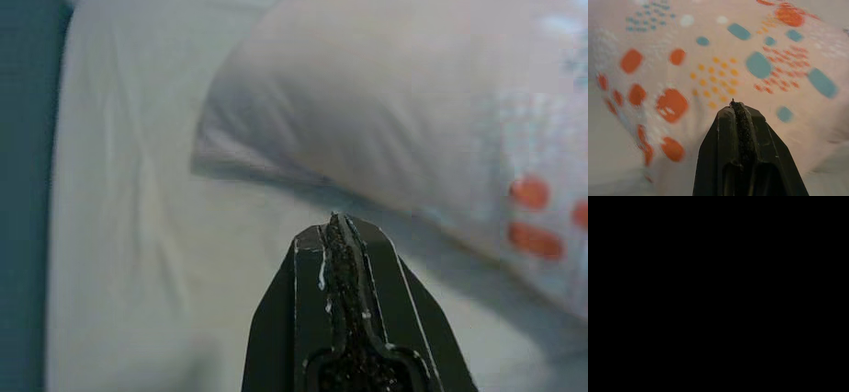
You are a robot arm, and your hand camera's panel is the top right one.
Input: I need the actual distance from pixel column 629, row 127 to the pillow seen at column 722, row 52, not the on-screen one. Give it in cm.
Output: about 13.6 centimeters
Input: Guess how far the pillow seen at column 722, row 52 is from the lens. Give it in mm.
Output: about 177 millimeters
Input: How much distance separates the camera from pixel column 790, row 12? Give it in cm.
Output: about 21.5 centimeters
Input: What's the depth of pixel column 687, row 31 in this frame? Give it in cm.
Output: about 19.1 centimeters
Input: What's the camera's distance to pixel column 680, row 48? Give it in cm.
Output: about 18.3 centimeters
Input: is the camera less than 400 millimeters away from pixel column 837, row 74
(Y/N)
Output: Y
